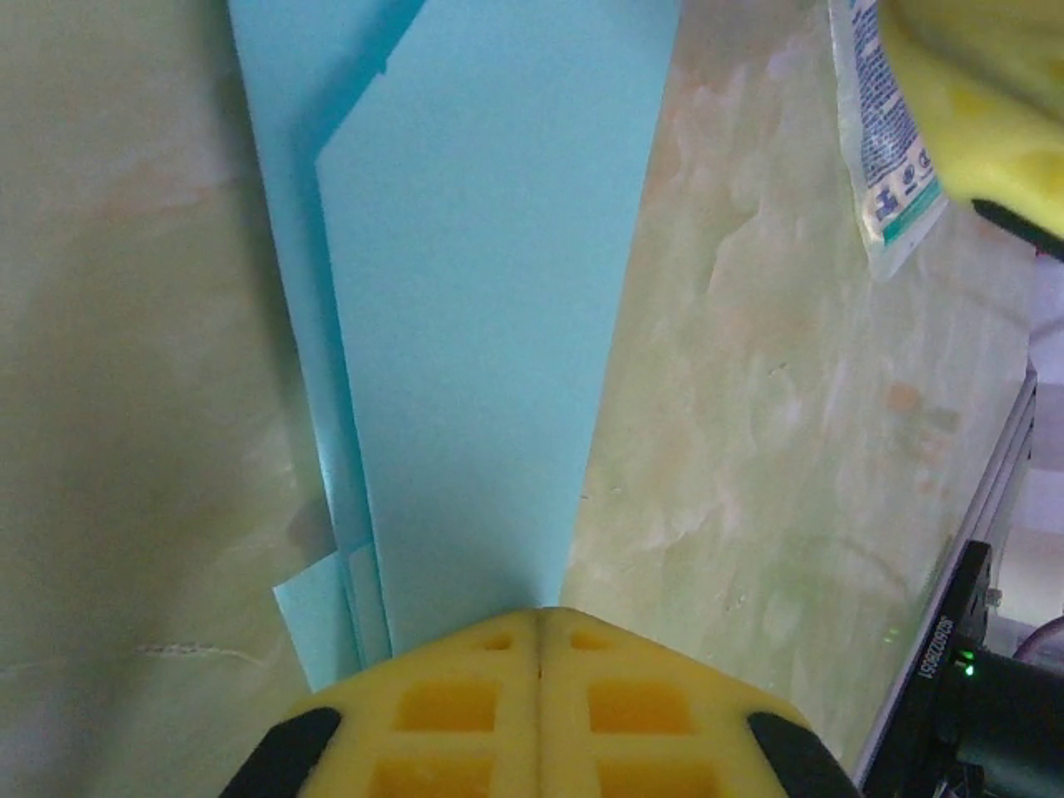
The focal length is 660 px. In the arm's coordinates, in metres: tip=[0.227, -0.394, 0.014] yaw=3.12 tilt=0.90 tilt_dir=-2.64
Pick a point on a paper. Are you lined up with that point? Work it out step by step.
Paper: pixel (484, 333)
Where the gripper would land if lowered straight down: (536, 601)
Gap right in the picture ≈ -0.012 m
Gap up in the picture ≈ 0.039 m
Picture right, in the arm's axes = (cos(yaw), sin(yaw)) = (cos(3.12), sin(3.12)) = (-1.000, 0.022)
Picture up, in the arm's axes = (-sin(yaw), cos(yaw)) = (-0.022, -1.000)
Move = gap right × picture right + gap up × picture up = -0.012 × (-1.000, 0.022) + 0.039 × (-0.022, -1.000) = (0.011, -0.039) m
Target = tip + move = (0.227, -0.394) + (0.011, -0.039) = (0.238, -0.433) m
Distance to move = √(0.011² + (-0.039)²) = 0.041 m
Lined up (within 0.02 m)? 0.041 ≥ 0.02, so no
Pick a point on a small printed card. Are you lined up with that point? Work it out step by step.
Small printed card: pixel (881, 150)
Where the gripper would land if lowered straight down: (536, 601)
Gap right in the picture ≈ 0.127 m
Gap up in the picture ≈ 0.088 m
Picture right, in the arm's axes = (cos(yaw), sin(yaw)) = (cos(3.12), sin(3.12)) = (-1.000, 0.022)
Picture up, in the arm's axes = (-sin(yaw), cos(yaw)) = (-0.022, -1.000)
Move = gap right × picture right + gap up × picture up = 0.127 × (-1.000, 0.022) + 0.088 × (-0.022, -1.000) = (-0.129, -0.085) m
Target = tip + move = (0.227, -0.394) + (-0.129, -0.085) = (0.098, -0.479) m
Distance to move = √((-0.129)² + (-0.085)²) = 0.154 m
Lined up (within 0.02 m)? 0.154 ≥ 0.02, so no
